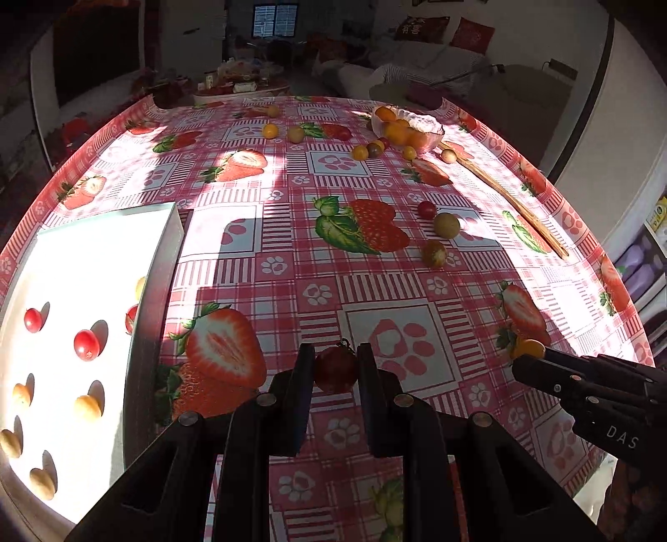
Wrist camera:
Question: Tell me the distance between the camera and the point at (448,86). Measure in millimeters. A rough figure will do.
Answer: That's 1142 mm.

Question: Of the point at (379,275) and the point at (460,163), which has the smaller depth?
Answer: The point at (379,275), by the look of it.

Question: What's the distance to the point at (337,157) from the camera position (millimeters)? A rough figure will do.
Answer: Its depth is about 309 mm.

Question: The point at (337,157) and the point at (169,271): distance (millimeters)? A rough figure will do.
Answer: Around 249 mm, point to point.

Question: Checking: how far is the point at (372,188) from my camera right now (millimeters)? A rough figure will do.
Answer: Around 271 mm.

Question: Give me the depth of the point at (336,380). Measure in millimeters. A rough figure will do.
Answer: Approximately 110 mm.

